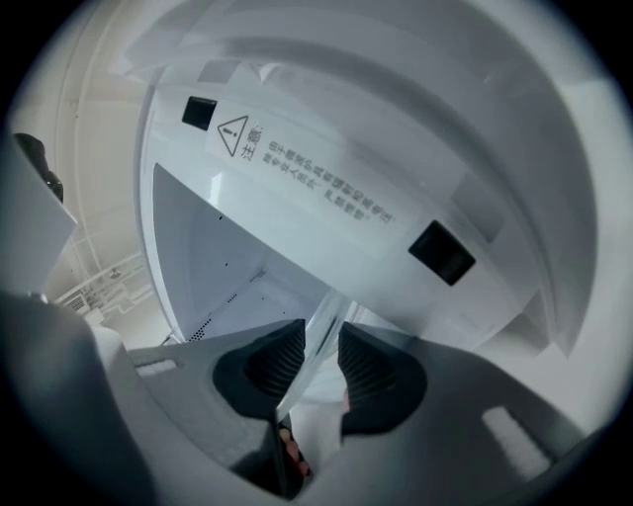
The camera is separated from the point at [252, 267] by 13 in.
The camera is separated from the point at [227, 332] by 9 in.
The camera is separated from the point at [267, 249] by 14 in.
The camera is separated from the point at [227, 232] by 7 in.
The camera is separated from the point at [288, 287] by 15 in.
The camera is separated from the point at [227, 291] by 11 in.
